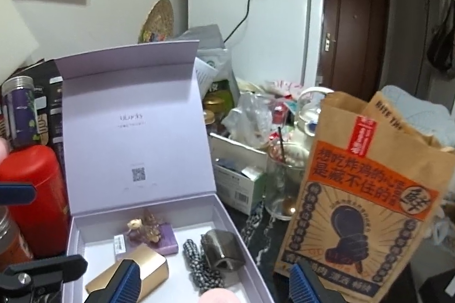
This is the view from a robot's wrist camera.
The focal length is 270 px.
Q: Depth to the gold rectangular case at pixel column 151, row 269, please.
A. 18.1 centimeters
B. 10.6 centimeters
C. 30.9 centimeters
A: C. 30.9 centimeters
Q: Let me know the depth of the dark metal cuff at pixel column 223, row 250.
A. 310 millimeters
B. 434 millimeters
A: A. 310 millimeters
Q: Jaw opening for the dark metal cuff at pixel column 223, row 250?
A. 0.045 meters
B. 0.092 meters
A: A. 0.045 meters
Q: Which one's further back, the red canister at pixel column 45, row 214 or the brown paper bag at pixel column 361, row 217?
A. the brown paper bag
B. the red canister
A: B. the red canister
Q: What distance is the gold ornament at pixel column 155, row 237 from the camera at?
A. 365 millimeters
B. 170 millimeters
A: A. 365 millimeters
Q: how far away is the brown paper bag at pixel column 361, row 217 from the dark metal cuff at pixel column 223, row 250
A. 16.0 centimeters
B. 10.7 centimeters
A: A. 16.0 centimeters
